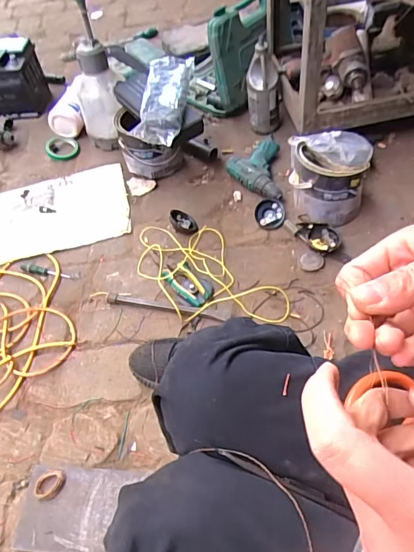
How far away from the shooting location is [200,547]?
0.275m

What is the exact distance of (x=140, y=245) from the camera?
1.020 metres

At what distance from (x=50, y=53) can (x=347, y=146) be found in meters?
1.064

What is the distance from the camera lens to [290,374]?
0.352 meters

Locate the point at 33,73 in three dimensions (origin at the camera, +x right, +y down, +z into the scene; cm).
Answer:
(-49.6, -57.9, 126.2)

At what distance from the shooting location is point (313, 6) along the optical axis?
2.673 ft

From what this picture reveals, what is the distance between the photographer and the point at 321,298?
2.987ft

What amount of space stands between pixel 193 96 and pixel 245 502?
3.793 feet

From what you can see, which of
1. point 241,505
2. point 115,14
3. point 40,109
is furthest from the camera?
point 115,14

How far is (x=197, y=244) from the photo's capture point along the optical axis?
3.263 feet

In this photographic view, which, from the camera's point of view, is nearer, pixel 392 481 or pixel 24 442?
pixel 392 481

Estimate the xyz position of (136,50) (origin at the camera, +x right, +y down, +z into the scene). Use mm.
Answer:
(-216, -693, 1358)

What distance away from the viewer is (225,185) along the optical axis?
111.0 cm

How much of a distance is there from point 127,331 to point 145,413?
0.175 meters

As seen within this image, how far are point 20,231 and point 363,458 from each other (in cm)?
106.9

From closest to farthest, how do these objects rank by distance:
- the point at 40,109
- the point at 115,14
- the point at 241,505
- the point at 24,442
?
the point at 241,505, the point at 24,442, the point at 40,109, the point at 115,14

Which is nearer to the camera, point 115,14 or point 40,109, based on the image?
point 40,109

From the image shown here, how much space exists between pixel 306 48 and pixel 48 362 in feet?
2.664

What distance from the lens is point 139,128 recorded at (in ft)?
3.005

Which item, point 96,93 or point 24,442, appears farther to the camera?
point 96,93

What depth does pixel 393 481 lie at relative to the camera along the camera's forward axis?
154 millimetres

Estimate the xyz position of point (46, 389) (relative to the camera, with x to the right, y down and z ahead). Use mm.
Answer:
(-306, 216, 839)

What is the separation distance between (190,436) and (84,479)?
1.420ft
